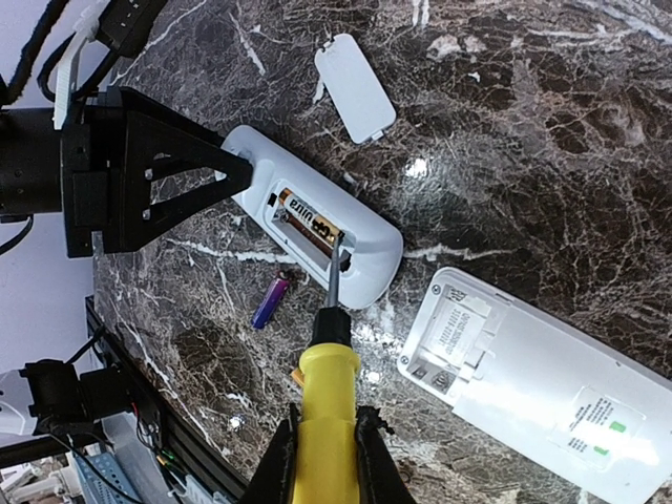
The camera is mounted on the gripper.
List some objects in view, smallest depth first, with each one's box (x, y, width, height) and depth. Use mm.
white plastic device: [397, 268, 275, 236]; 104 mm
white plastic device: [223, 126, 180, 183]; 158 mm
battery: [279, 188, 62, 60]; 169 mm
white plastic device: [315, 34, 81, 110]; 169 mm
battery: [278, 209, 55, 48]; 186 mm
purple battery: [252, 271, 38, 59]; 209 mm

